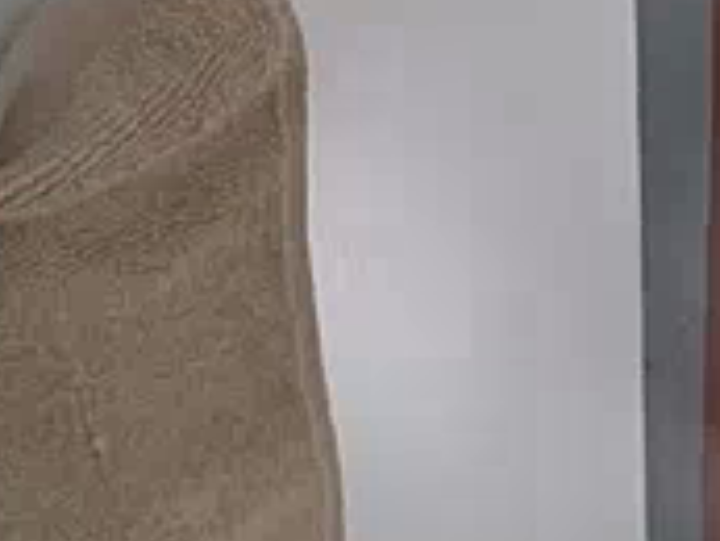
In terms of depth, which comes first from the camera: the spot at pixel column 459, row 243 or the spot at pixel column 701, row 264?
The spot at pixel column 459, row 243
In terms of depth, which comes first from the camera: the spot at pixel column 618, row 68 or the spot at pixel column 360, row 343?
The spot at pixel column 360, row 343
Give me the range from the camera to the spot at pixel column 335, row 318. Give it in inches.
12.5 inches
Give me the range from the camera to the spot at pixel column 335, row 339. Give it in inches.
12.6 inches
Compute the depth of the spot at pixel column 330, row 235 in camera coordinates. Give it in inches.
12.0 inches
